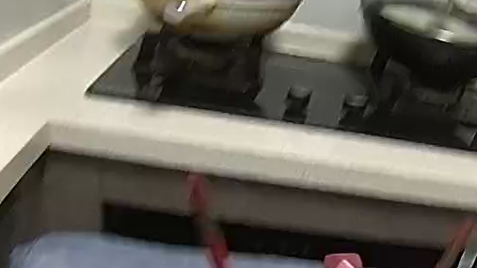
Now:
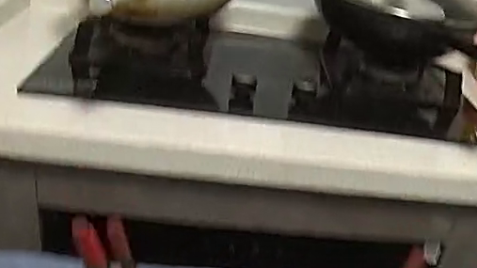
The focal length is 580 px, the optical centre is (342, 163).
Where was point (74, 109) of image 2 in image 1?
[140, 111]
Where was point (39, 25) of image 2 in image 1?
[99, 38]
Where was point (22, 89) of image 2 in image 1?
[91, 91]
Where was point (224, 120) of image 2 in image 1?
[280, 128]
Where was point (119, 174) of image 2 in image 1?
[182, 173]
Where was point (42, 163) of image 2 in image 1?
[109, 159]
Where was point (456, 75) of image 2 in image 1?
out of view
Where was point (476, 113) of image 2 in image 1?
out of view
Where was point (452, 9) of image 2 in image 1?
out of view
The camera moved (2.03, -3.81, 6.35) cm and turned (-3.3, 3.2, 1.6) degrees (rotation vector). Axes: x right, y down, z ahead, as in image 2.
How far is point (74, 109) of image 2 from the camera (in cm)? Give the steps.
Same point in image 1: (140, 111)
Lens distortion: too large to triangulate
Depth ~ 72.1 cm
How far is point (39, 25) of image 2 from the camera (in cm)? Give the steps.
Same point in image 1: (99, 38)
Lens distortion: too large to triangulate
Depth ~ 100.0 cm
